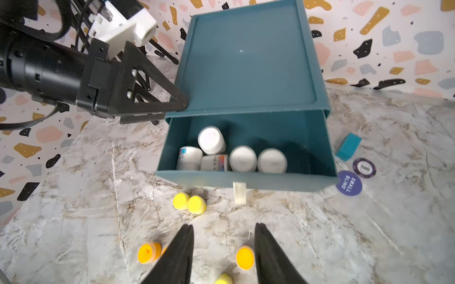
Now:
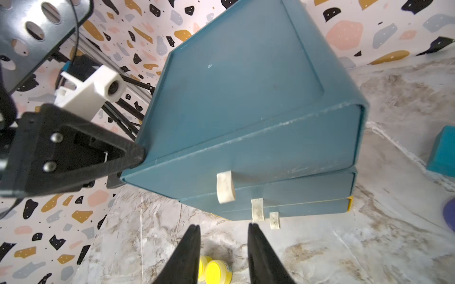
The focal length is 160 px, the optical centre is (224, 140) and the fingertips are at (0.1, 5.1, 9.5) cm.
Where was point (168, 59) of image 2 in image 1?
[193, 22]
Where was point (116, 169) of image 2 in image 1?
[167, 109]
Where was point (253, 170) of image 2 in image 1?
[264, 137]
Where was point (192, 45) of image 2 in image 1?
[219, 21]
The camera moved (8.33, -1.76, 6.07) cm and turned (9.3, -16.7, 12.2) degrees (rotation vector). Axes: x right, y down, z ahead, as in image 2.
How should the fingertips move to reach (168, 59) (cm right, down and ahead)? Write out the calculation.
Match in image 1: (193, 22)
Lens distortion: small
Corrected for the turn = (193, 22) rotated by (-9.3, 16.7, -12.2) degrees = (222, 64)
Shift in x = 222 - 168 = 54 px
Pixels from centre = 222 - 224 = -2 px
Depth = (focal length × move right - pixels from centre × move ahead) / shift = (160 × 8.33 - (-2) × 6.07) / 54 = (1332.8 - (-12.14)) / 54 = 1344.94 / 54 = 24.9 cm
Right of the camera ≈ -8.7 cm
Down from the camera ≈ -11.8 cm
From the fingertips = (right, down, depth) - fingertips = (-8.7, -11.8, 24.9) - (0.1, 5.1, 9.5) = (-8.8, -16.9, 15.4) cm
Between the fingers? no
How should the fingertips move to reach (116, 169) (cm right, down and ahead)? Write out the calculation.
Match in image 1: (167, 109)
Lens distortion: small
Corrected for the turn = (167, 109) rotated by (-9.3, 16.7, -12.2) degrees = (214, 143)
Shift in x = 214 - 116 = 98 px
Pixels from centre = 214 - 224 = -10 px
Depth = (focal length × move right - pixels from centre × move ahead) / shift = (160 × 8.33 - (-10) × 6.07) / 98 = (1332.8 - (-60.7)) / 98 = 1393.5 / 98 = 14.2 cm
Right of the camera ≈ -9.6 cm
Down from the camera ≈ 2.4 cm
From the fingertips = (right, down, depth) - fingertips = (-9.6, 2.4, 14.2) - (0.1, 5.1, 9.5) = (-9.7, -2.7, 4.7) cm
Between the fingers? no
